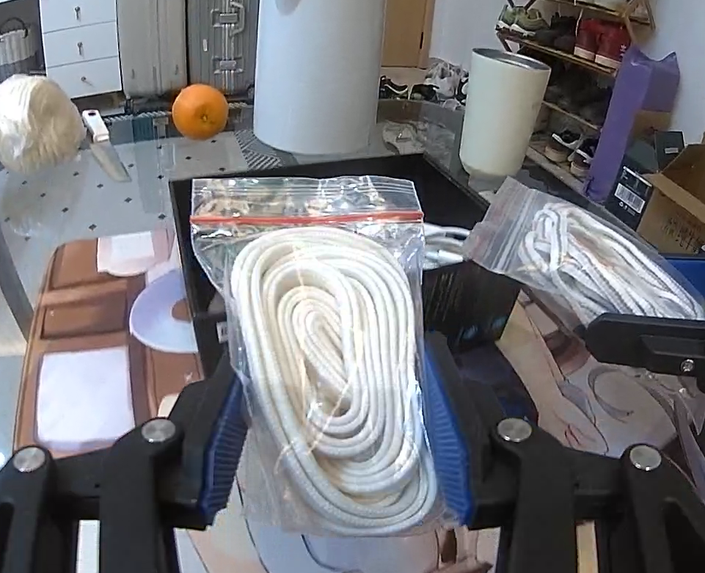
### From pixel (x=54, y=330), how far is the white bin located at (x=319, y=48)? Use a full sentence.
In the real scene, pixel (x=54, y=330) and the white bin located at (x=319, y=48) are separated by 34.7 cm, point to point.

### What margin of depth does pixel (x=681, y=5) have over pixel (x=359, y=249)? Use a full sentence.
Taking pixel (x=359, y=249) as the reference, pixel (x=681, y=5) is farther away by 91.0 cm.

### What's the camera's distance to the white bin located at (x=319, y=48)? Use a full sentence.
The white bin located at (x=319, y=48) is at a depth of 39.8 cm.

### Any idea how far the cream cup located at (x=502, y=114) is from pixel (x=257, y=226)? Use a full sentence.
In the real scene, the cream cup located at (x=502, y=114) and pixel (x=257, y=226) are separated by 34.9 cm, point to point.

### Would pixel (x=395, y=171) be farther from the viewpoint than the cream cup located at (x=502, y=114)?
no

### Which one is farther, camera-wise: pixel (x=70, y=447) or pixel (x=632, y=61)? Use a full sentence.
Checking pixel (x=70, y=447) against pixel (x=632, y=61), the farther from the camera turns out to be pixel (x=632, y=61).

